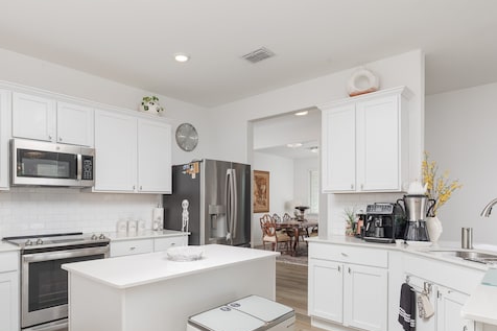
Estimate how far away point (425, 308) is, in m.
2.457
